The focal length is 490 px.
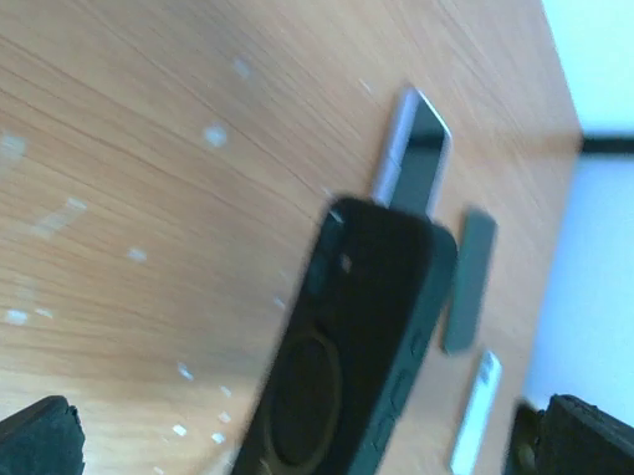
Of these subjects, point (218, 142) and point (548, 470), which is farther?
point (218, 142)

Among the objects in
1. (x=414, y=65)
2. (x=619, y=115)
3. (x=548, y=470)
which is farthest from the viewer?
(x=619, y=115)

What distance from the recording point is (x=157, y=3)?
21.0 centimetres

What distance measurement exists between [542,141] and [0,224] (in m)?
0.659

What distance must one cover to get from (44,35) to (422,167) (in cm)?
27.9

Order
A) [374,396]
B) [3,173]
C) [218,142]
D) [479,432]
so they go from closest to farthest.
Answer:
[374,396] < [3,173] < [218,142] < [479,432]

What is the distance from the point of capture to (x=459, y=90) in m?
0.449

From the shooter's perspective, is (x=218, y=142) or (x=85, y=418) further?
(x=218, y=142)

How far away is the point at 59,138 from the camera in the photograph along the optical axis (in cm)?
18.6

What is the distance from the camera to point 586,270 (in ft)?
2.611

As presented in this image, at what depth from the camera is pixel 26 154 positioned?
0.177 m

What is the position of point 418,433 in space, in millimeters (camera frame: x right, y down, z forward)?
(100, 193, 477)

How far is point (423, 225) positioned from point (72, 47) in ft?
0.489

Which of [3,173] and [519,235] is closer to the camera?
[3,173]

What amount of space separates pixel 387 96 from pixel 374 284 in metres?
0.233

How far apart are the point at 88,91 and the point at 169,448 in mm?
176

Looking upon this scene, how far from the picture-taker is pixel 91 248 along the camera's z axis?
0.659 ft

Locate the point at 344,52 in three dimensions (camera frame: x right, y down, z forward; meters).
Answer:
(0.018, -0.118, 0.314)

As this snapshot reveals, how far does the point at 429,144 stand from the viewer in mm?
393

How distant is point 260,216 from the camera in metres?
0.275

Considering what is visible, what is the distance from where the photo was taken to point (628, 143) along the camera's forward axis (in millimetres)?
811

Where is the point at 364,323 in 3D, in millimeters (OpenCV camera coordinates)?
(16, 28, 160)

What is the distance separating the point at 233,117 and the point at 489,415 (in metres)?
0.564
